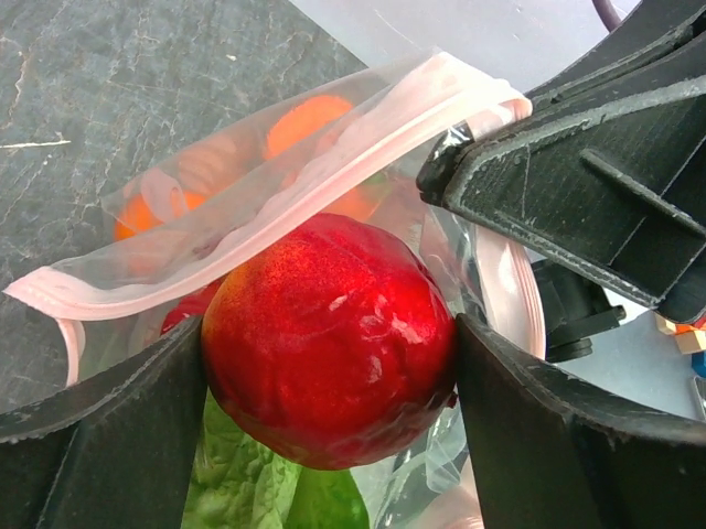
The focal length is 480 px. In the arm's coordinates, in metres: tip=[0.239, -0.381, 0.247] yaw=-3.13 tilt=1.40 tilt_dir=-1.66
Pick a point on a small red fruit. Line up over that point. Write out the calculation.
Small red fruit: at (332, 336)
Where the gripper would land: (332, 325)
Offset right in the image ~ -0.014 m
Offset up in the image ~ -0.015 m
Image right, in the arm's axes = (cos(yaw), sin(yaw)) = (cos(-3.13), sin(-3.13)) = (-1.000, -0.012)
Image up, in the arm's axes = (-sin(yaw), cos(yaw)) = (0.012, -1.000)
Move = offset right * image right + offset up * image up = -0.014 * (-1.000, -0.012) + (-0.015) * (0.012, -1.000) = (0.014, 0.015) m
Target = tip + move = (0.239, -0.381) + (0.014, 0.015) = (0.253, -0.366) m
Distance to move = sqrt(0.014**2 + 0.015**2) = 0.021 m
Lined up before moving (within 0.02 m)? 0.021 >= 0.02, so no
